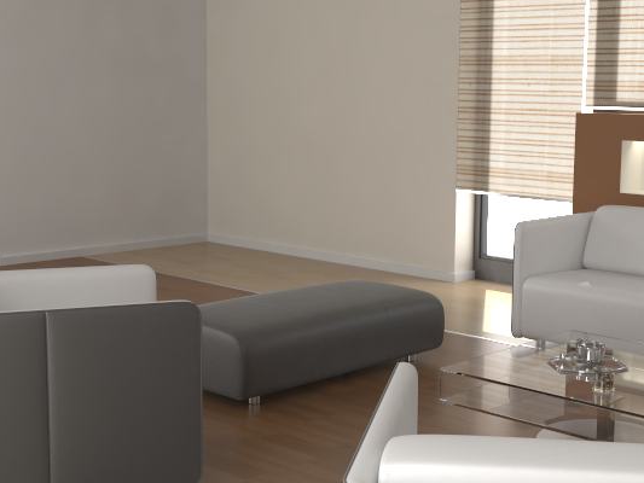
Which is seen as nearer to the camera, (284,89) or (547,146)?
(547,146)

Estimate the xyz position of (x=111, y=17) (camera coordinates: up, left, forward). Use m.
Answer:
(1.73, 1.61, 8.42)

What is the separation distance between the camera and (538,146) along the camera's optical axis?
677 cm

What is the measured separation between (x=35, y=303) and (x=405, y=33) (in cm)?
427

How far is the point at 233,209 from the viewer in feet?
29.6

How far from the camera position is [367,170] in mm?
7890

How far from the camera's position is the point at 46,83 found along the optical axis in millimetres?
8103

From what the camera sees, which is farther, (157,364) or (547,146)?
(547,146)

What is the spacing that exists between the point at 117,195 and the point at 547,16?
3.77m

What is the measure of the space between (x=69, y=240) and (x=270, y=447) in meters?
4.76

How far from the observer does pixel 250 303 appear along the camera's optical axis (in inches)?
193

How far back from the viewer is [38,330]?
323 cm

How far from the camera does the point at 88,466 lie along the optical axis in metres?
3.34

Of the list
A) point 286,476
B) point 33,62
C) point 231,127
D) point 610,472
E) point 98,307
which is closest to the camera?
point 610,472

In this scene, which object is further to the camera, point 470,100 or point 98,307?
point 470,100

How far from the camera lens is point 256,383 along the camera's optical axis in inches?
174

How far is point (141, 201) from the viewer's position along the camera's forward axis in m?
8.80

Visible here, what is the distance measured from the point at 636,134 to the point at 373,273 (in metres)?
2.31

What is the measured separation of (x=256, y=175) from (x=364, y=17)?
1704 mm

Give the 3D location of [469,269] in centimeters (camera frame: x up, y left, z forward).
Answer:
(-20, -104, 751)

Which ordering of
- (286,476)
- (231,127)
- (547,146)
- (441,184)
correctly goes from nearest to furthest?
(286,476), (547,146), (441,184), (231,127)

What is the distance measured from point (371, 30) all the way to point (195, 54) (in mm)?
1892

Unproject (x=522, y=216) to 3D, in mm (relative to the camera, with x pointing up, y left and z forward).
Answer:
(169, -1369, 7233)
